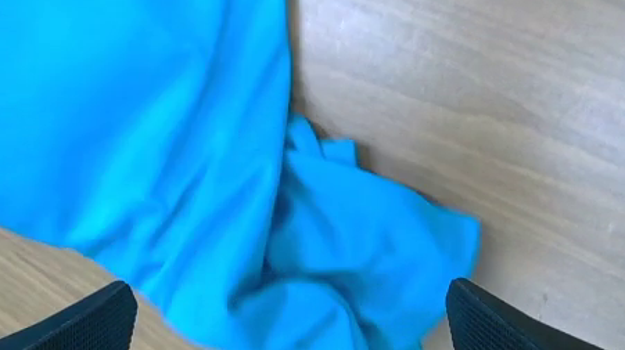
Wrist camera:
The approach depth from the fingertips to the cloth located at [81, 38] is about 16.4 centimetres.
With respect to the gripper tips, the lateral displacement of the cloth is 10.7 centimetres left.
